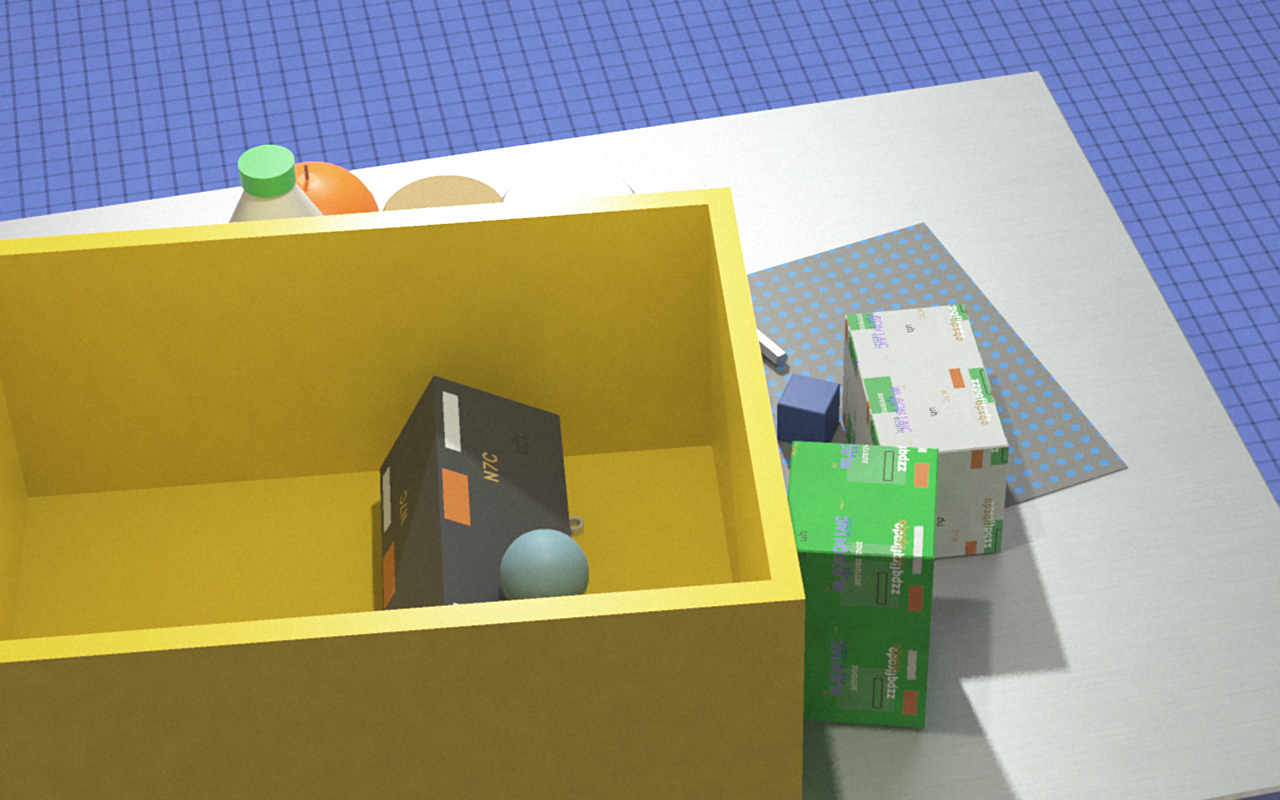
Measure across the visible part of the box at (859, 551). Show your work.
Real span ≈ 13.9 cm
Edges: (851, 722), (864, 445)
Apparent span = √((864 − 851)² + (722 − 445)²) = 277 px
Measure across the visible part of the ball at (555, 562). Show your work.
Real span ≈ 4.1 cm
Edges: (500, 567), (586, 560)
Apparent span = √((586 − 500)² + (567 − 560)²) = 86 px
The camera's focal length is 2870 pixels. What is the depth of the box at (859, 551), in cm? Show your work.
Distance = focal length × real span ÷ apparent span = 2870 × 13.9 ÷ 277 = 144.0 cm
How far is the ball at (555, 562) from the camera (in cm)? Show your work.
Distance = focal length × real span ÷ apparent span = 2870 × 4.1 ÷ 86 = 136.8 cm
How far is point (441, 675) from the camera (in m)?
1.266
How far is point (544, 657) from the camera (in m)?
1.264
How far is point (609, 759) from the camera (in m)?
1.312
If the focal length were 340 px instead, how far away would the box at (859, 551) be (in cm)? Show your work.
Distance = focal length × real span ÷ apparent span = 340 × 13.9 ÷ 277 = 17.1 cm
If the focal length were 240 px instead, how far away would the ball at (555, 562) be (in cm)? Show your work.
Distance = focal length × real span ÷ apparent span = 240 × 4.1 ÷ 86 = 11.4 cm
